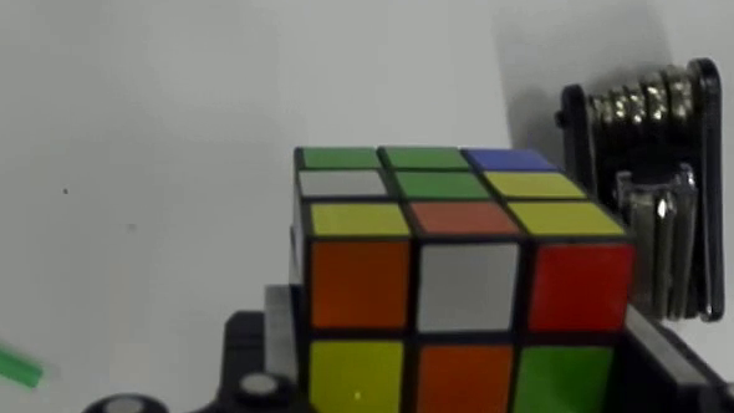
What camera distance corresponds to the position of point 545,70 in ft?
0.944

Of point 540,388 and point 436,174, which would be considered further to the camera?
point 436,174

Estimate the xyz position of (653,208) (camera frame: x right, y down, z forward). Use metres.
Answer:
(0.083, 0.001, 0.264)

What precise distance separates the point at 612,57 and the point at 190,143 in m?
0.142

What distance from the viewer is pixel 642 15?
28.2 cm

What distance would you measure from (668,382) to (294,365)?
2.24 inches

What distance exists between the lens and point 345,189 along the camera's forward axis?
0.161 m

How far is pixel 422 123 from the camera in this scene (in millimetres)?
295

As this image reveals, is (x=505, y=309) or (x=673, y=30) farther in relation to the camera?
(x=673, y=30)

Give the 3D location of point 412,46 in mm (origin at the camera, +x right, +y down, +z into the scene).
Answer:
(14, -52, 286)

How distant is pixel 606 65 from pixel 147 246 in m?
0.171

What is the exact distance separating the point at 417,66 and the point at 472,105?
22 millimetres

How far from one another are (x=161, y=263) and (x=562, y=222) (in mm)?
199

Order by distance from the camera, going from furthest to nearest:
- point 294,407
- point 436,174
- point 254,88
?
point 254,88 → point 436,174 → point 294,407

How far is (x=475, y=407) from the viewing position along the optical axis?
0.151 metres

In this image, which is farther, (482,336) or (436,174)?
(436,174)

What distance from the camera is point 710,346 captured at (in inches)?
12.56

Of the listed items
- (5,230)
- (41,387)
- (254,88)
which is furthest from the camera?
(41,387)

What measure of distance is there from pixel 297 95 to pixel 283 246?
0.185 ft

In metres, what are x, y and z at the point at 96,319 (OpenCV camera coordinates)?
(-0.107, 0.044, 0.324)

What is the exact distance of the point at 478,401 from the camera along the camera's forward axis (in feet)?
0.495

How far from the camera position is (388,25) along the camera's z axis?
0.284 m

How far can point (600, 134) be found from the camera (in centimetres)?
26.9
